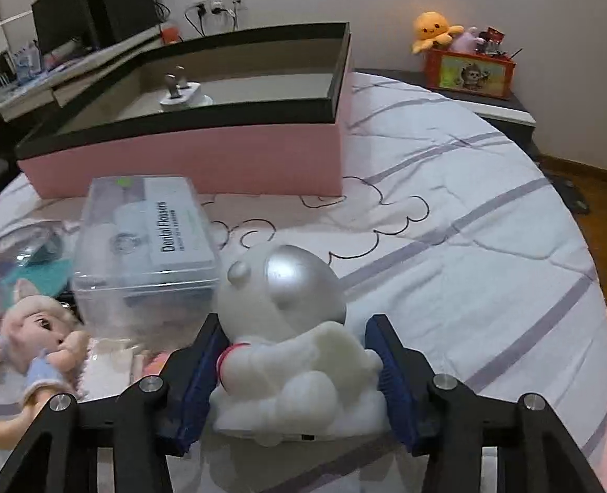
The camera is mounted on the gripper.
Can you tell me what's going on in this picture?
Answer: A black gripper with blue pads is around a white astronaut-like figurine on a cloth-covered table, with a clear plastic case, a doll and a large open pink box nearby.
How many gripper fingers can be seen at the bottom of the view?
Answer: There are two gripper fingers.
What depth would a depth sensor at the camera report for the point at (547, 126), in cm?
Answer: 111.2
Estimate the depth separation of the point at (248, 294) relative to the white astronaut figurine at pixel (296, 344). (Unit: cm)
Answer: 2.2
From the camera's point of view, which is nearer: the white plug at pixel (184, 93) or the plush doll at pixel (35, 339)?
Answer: plush doll
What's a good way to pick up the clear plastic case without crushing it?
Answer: Grip its sides gently, keeping it level.
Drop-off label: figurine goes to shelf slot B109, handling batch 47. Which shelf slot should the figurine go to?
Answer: Slot B109
